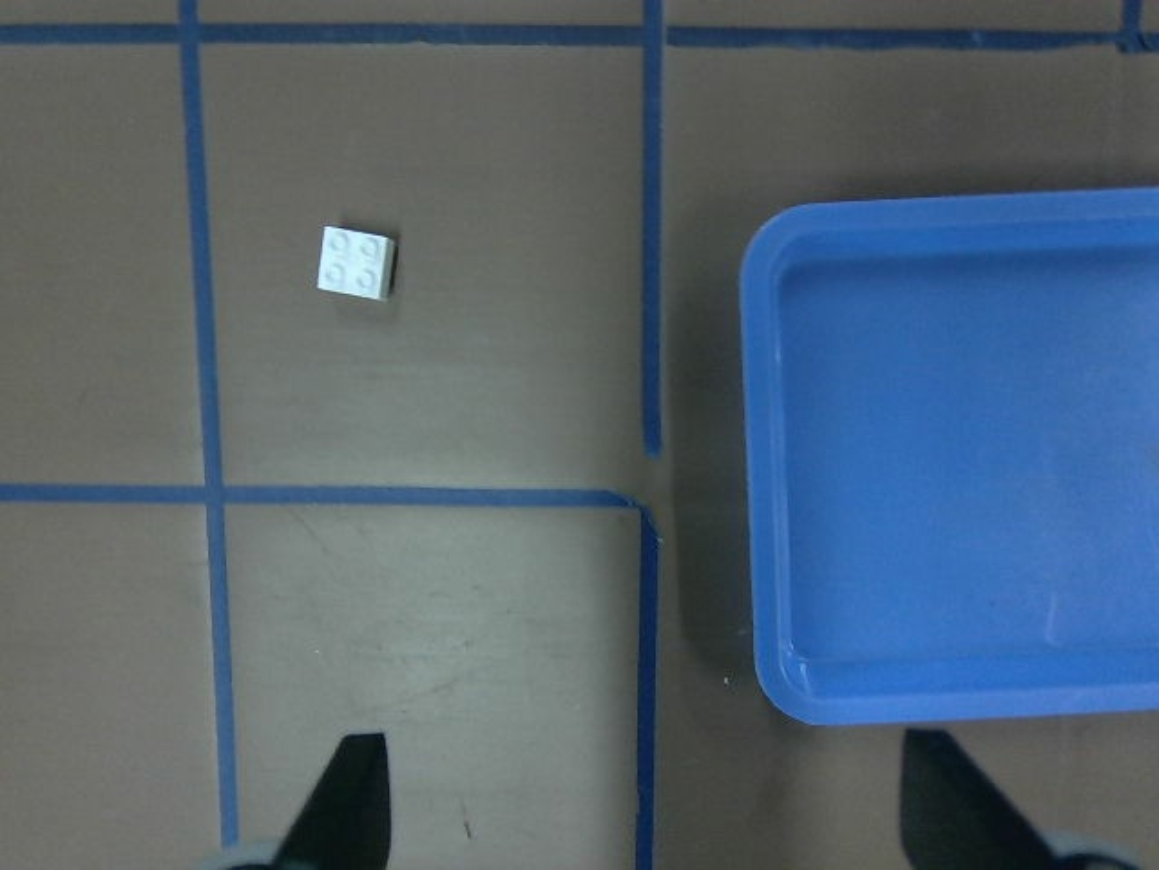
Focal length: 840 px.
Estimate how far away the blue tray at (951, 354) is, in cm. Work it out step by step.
True span ~ 26.7 cm
Edge pixels: (948, 198), (966, 716)
Span in the image = sqrt((966 - 948)**2 + (716 - 198)**2) = 518 px
Depth = focal length * true span / span in the image = 840 * 26.7 / 518 = 43.3 cm
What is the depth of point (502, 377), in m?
0.45
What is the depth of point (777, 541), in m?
0.44
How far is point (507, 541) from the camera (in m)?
0.47
